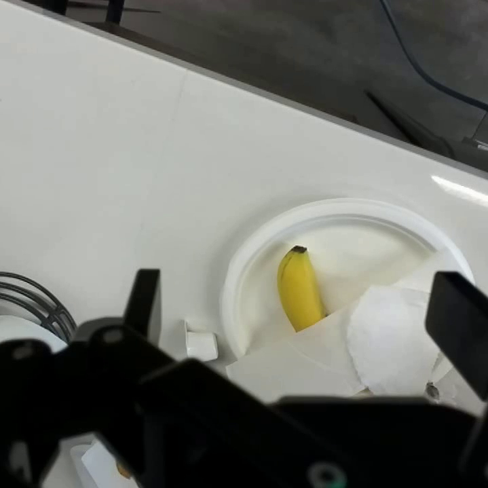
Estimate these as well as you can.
The real width of the banana at <299, 290> is roughly 3.5cm.
In camera coordinates, the white coffee capsule at <202, 345> has a depth of 49.5cm.
Measured point to point, the tabletop at <32, 135> and the plate at <338, 208> are 28.6cm apart.
